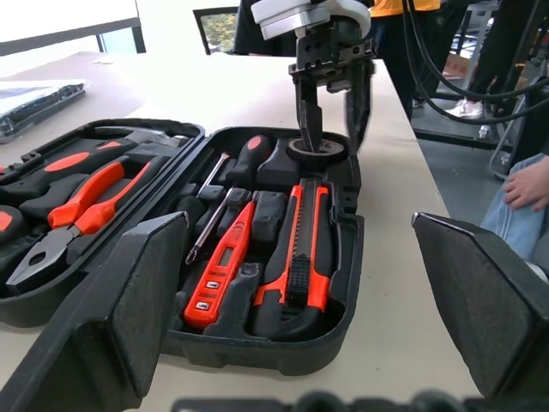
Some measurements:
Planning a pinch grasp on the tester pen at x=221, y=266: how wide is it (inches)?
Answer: ~0.7 inches
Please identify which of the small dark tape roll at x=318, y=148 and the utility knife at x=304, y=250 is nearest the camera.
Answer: The utility knife
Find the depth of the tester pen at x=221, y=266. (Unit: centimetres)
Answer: ~19.7 centimetres
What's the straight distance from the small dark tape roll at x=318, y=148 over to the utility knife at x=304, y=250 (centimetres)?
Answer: ~13.3 centimetres
